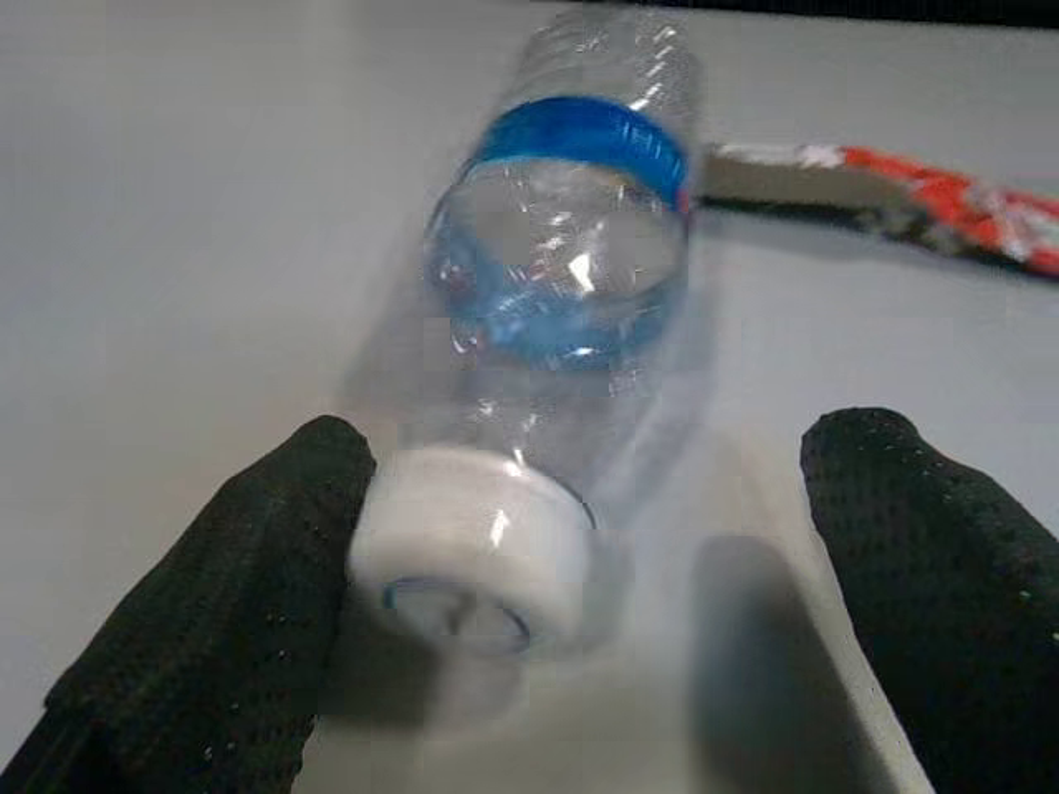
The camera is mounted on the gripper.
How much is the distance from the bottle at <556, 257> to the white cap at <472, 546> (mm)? 50
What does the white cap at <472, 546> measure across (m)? 0.025
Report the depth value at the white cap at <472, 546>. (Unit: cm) 6.5
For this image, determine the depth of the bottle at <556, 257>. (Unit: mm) 100
